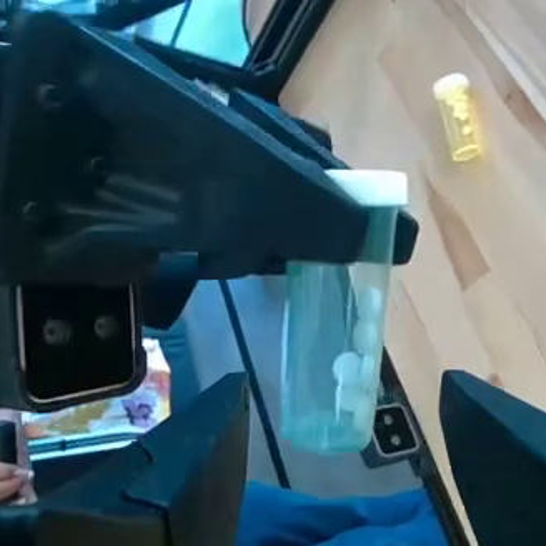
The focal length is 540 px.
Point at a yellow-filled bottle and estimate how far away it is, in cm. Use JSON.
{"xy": [451, 85], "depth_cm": 42.3}
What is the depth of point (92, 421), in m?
2.210
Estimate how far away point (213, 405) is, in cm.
8.7
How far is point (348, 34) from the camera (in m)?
0.550
